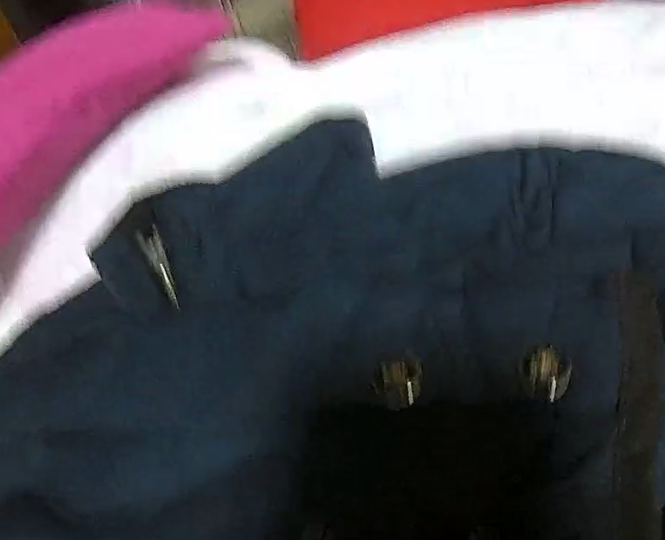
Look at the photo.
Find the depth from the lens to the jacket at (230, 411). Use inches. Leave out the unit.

5.8

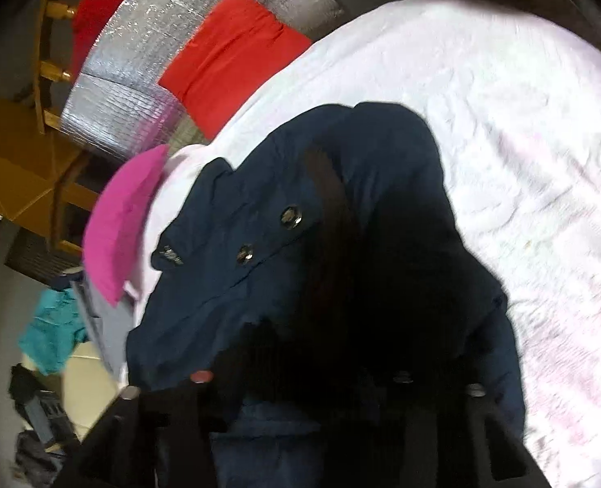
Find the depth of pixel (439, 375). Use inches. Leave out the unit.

2.8

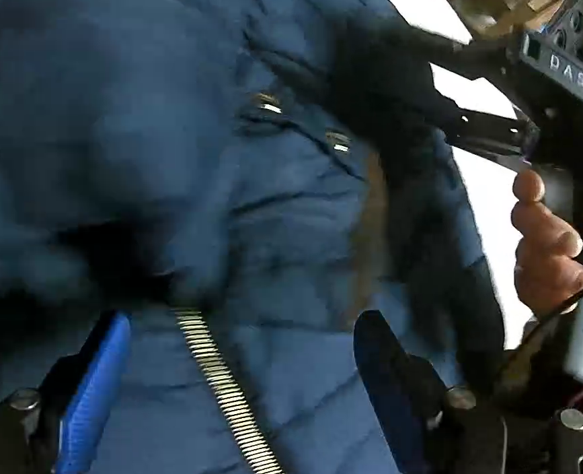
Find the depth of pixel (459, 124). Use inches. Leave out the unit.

9.2

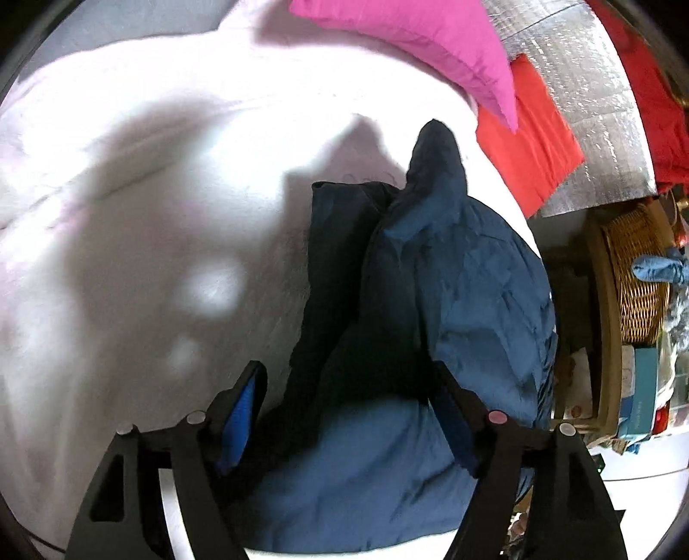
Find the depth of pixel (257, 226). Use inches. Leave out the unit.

6.1

